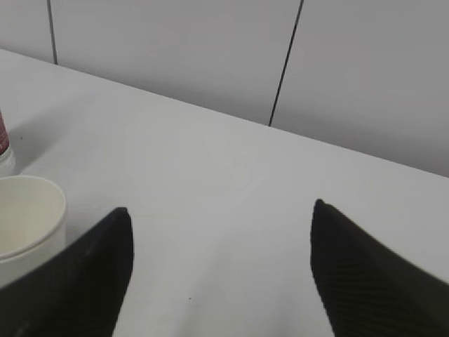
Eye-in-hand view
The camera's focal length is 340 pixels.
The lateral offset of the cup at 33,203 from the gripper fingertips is 5.4 in to the left.
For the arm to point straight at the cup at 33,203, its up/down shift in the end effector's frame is 2.6 in down.
